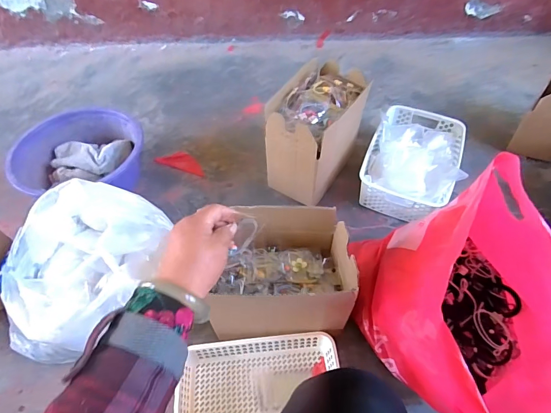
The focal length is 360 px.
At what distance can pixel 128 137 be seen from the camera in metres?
0.94

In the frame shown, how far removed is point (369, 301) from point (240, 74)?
89.2 centimetres

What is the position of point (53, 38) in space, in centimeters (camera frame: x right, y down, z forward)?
(-77.4, -58.4, 132.0)

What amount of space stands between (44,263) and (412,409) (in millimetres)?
769

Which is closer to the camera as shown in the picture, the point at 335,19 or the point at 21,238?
the point at 21,238

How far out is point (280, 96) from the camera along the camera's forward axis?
76.0 centimetres

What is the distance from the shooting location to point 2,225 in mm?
875

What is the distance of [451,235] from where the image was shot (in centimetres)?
47.8

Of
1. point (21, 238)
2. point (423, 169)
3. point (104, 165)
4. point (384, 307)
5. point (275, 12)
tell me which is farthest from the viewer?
point (275, 12)

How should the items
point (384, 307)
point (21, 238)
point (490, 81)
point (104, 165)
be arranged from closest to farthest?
1. point (384, 307)
2. point (21, 238)
3. point (104, 165)
4. point (490, 81)

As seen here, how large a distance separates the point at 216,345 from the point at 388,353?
29.4 cm

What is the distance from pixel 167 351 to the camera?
0.31 meters

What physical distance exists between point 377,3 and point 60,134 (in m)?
1.08

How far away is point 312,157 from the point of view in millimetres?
730

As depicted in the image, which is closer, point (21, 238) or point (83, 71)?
point (21, 238)

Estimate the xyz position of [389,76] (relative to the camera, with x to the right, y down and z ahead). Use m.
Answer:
(0.384, -0.435, 1.230)

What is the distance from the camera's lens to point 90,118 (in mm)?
938

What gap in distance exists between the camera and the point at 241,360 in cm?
63.2

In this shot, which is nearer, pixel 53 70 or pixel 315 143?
pixel 315 143

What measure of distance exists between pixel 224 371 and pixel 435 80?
3.658 feet

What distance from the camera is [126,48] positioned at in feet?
4.36

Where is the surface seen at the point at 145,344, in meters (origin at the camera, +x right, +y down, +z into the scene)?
(-0.110, 0.117, 0.302)

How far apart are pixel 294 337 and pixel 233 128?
62.4 cm
